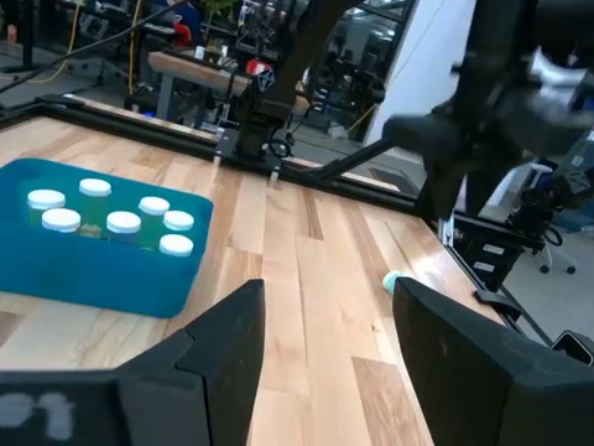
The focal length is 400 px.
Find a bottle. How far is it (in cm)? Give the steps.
Location: (123, 221)
Opposite edges: (108, 228), (140, 228)
Apparent size = 140 − 108 = 32 px
Actual size ≈ 2.5 cm
Distance = focal length × actual size ÷ apparent size = 400 × 2.5 ÷ 32 = 31.2 cm
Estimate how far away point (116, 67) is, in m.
4.485
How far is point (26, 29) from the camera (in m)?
4.294
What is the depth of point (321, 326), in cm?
39.6
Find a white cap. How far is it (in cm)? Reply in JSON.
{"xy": [60, 218], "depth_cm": 31.4}
